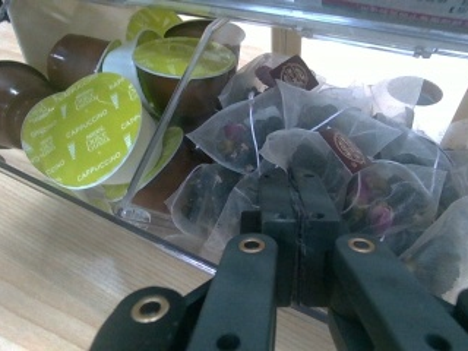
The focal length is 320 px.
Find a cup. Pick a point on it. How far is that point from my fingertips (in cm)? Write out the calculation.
Where the fingertips would meet: at (284, 193), depth ≈ 11.2 cm
Cup: at (78, 51), depth ≈ 18.6 cm
Forward = object depth − fingertip depth = 18.6 − 11.2 = 7.4 cm
Right of the fingertips ≈ -11.6 cm
Down from the fingertips ≈ -7.9 cm
Total distance = √(forward² + right² + down²) = √(7.4² + (-11.6)² + (-7.9)²) = 15.9 cm
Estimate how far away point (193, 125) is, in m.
0.155
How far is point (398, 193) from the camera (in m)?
0.126
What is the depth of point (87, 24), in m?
0.197
